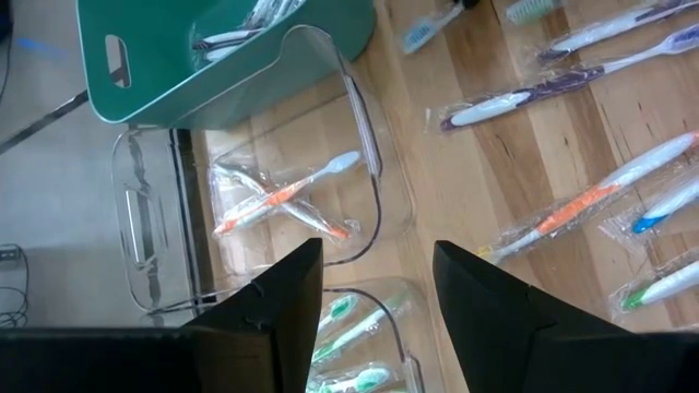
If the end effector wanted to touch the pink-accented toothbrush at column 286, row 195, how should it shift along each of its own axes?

Left: 76 mm / down: 62 mm / forward: 238 mm

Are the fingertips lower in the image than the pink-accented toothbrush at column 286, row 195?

Yes

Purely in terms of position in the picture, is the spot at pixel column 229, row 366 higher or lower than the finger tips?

Lower

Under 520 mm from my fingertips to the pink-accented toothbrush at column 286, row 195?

Yes

